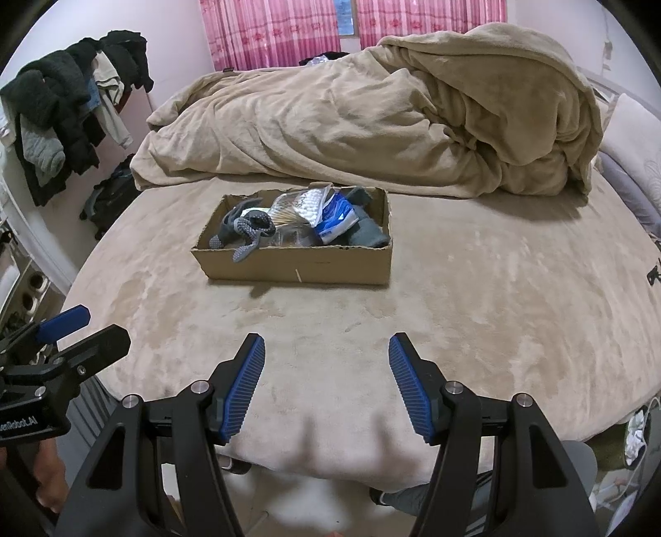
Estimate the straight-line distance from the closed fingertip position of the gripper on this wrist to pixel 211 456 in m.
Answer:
0.09

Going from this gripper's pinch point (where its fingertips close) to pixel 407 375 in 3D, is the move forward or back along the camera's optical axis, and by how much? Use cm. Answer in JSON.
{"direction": "back", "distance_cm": 3.9}

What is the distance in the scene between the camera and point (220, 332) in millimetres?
293

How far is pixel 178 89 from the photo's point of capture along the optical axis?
1.59m

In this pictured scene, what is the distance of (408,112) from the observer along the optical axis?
360mm

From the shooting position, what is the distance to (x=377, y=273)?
295mm

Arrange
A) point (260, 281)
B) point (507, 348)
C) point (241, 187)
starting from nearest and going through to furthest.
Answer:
1. point (507, 348)
2. point (260, 281)
3. point (241, 187)

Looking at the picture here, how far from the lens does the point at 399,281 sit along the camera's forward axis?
12.51 inches

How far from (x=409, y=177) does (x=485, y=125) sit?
0.616ft

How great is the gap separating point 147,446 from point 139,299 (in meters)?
0.38

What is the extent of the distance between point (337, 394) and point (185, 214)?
462 mm

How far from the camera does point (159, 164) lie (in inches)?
22.73

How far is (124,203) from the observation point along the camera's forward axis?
1077mm

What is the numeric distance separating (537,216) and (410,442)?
0.49m

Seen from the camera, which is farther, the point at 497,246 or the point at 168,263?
the point at 168,263

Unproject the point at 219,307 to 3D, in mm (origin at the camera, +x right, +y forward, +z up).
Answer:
(-142, 316, -48)

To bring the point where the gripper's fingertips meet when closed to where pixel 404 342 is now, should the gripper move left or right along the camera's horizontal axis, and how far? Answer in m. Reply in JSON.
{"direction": "right", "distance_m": 0.034}

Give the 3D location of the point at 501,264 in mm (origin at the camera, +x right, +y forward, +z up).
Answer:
(263, 318, 9)

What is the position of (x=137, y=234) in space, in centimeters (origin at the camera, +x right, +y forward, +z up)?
(-42.8, 45.5, 8.3)

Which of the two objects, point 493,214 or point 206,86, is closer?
point 493,214

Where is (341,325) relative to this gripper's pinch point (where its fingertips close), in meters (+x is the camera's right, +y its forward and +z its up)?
(0.015, 0.157, -0.026)

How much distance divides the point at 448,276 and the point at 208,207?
463 mm

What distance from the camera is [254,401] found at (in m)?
0.24

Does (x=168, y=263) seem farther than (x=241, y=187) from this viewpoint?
No

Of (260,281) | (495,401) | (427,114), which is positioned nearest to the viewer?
(495,401)

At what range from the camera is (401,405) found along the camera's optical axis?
22.7 centimetres

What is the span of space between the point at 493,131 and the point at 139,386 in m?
0.70
